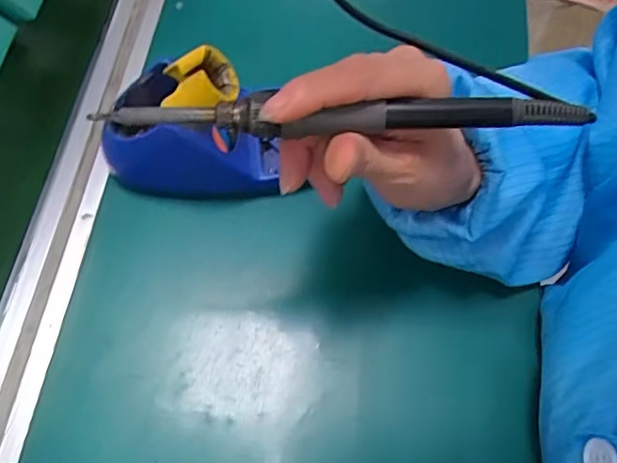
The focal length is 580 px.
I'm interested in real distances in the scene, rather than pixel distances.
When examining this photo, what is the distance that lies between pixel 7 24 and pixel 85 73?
62mm

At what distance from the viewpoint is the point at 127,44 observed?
450 mm

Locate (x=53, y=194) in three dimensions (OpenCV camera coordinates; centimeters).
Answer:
(-17.8, -2.6, 40.2)

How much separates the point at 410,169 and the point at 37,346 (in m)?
0.257

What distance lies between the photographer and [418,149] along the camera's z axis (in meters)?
0.270

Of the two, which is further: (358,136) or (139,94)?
(139,94)

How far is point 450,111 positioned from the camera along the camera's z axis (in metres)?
0.246

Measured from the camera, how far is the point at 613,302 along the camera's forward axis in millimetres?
267

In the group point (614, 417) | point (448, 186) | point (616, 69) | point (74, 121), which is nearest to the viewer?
point (614, 417)

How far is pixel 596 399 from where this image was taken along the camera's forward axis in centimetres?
25.5

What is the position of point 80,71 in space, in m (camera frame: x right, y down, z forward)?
(-0.182, -0.127, 0.461)

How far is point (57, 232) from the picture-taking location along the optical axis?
1.273 ft

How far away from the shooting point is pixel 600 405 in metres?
0.252

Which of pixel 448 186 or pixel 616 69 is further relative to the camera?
pixel 616 69

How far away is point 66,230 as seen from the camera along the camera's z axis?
0.389 m

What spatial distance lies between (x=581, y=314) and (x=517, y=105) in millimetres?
115

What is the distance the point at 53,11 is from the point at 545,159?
0.397m

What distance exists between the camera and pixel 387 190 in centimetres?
27.8

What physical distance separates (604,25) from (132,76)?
1.050ft

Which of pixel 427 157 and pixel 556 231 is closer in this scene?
pixel 427 157

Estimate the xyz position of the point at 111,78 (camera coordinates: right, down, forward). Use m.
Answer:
(-0.149, -0.116, 0.436)

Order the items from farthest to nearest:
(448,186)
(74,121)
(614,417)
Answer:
(74,121)
(448,186)
(614,417)

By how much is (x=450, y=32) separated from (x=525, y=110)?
42.1 cm
